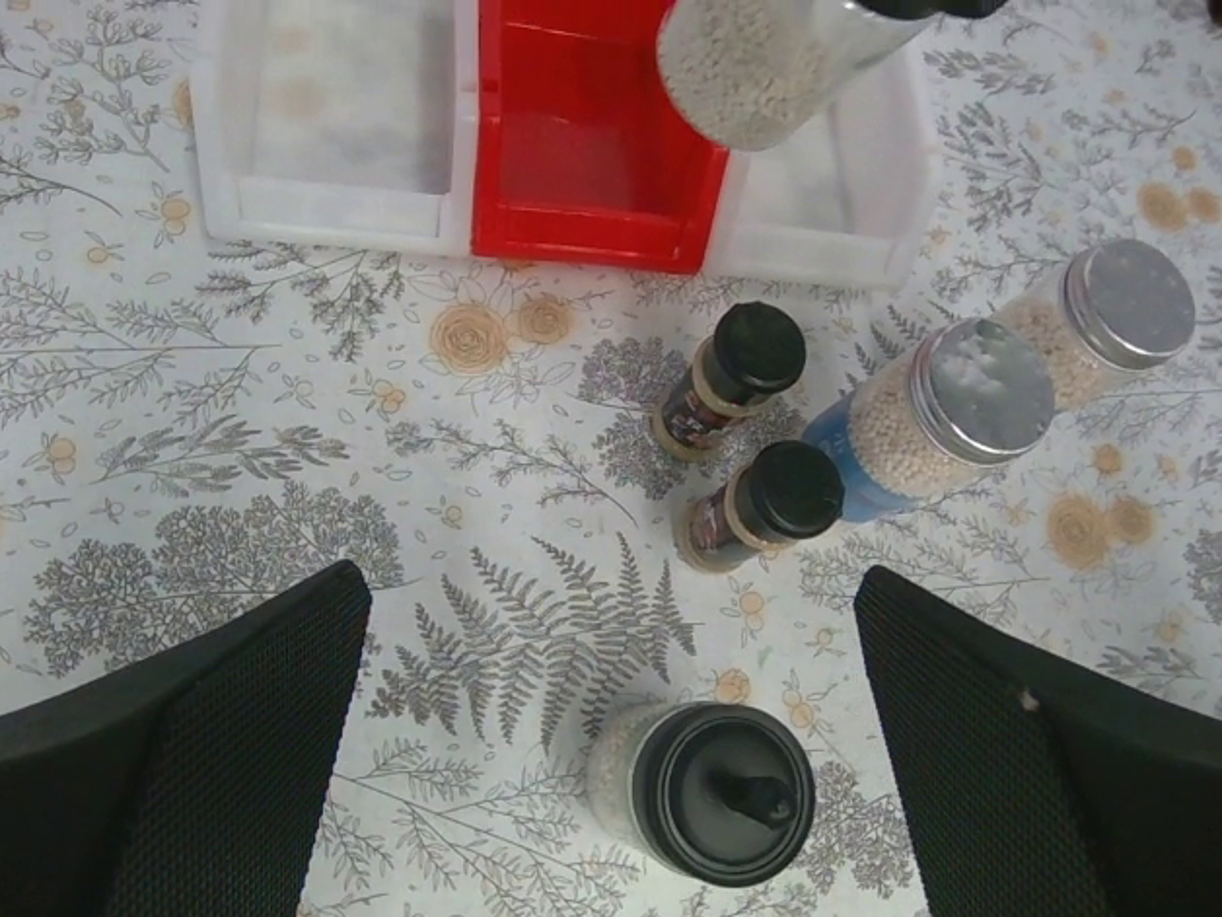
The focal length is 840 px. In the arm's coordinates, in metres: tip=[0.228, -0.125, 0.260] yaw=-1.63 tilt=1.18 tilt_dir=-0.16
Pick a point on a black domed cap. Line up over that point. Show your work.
Black domed cap: pixel (757, 331)
Spot straight below the gripper: (492, 674)
Error right in the picture ≈ 0.094 m
Error up in the picture ≈ 0.135 m
Picture right, in the arm's axes = (cos(yaw), sin(yaw)) = (cos(-1.63), sin(-1.63)) = (-0.059, -0.998)
Picture up, in the arm's axes = (-sin(yaw), cos(yaw)) = (0.998, -0.059)
Move = error right × picture right + error up × picture up = 0.094 × (-0.059, -0.998) + 0.135 × (0.998, -0.059) = (0.129, -0.102) m
Target = tip + move = (0.228, -0.125) + (0.129, -0.102) = (0.357, -0.227) m
Distance to move = √(0.129² + (-0.102)²) = 0.164 m
Lined up to begin with (within 0.02 m)? 0.164 ≥ 0.02, so no
